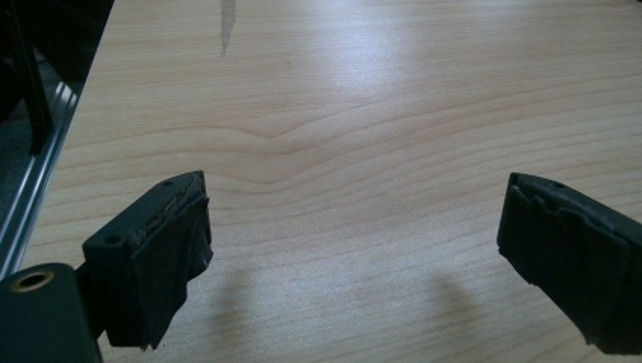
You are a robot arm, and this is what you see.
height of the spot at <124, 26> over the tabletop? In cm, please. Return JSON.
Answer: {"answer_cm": 0.0}
